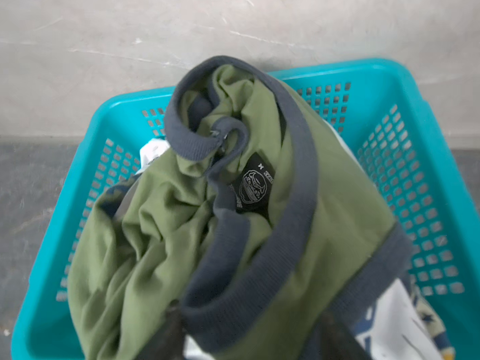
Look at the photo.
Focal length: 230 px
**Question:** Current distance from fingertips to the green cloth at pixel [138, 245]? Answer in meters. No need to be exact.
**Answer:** Around 0.11 meters to the green cloth at pixel [138, 245].

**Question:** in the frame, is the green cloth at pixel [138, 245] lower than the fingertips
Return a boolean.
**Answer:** False.

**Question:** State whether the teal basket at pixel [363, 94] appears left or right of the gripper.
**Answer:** Right, that's it.

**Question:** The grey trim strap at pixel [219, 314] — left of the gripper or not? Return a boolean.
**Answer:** True

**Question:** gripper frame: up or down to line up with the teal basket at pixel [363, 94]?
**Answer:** In the gripper frame, the vertical direction toward the teal basket at pixel [363, 94] is up.

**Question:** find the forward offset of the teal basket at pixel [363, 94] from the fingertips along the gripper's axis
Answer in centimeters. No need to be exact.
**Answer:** 21 centimeters from the fingertips.

